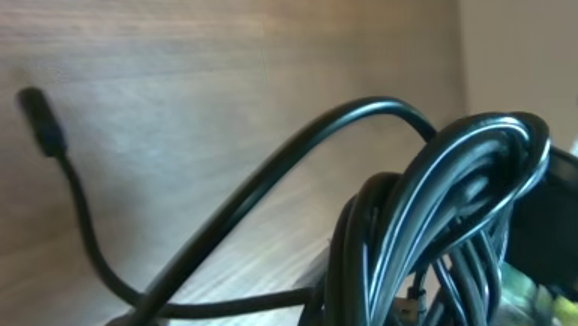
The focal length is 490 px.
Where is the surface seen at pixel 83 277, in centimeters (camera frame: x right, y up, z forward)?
(-9.2, -5.2, 23.6)

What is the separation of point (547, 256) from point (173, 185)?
196 millimetres

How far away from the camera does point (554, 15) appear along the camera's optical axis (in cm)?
69.2

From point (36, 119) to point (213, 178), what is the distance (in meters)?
0.107

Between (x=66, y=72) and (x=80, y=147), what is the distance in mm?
34

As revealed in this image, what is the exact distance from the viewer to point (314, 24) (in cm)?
39.9

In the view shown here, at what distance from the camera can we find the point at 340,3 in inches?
17.12

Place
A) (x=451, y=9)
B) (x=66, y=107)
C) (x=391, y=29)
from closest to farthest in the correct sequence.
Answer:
(x=66, y=107) → (x=391, y=29) → (x=451, y=9)

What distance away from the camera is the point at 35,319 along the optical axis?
0.719 ft

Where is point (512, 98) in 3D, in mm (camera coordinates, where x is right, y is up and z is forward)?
(368, 107, 758)

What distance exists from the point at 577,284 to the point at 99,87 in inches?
9.25

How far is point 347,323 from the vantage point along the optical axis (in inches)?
2.93

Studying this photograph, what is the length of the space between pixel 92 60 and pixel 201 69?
0.229 ft

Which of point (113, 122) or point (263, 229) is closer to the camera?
point (113, 122)

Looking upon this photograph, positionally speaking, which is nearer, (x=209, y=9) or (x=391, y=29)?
(x=209, y=9)

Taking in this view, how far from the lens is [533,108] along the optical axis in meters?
0.742

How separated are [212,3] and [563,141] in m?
0.649

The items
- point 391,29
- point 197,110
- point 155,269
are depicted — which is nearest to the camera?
point 155,269

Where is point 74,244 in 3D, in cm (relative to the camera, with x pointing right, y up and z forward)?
(-9.5, -3.6, 23.3)

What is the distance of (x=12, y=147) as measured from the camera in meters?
0.213

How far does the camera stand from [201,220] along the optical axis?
296 millimetres

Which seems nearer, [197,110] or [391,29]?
[197,110]

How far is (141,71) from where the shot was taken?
0.863 feet
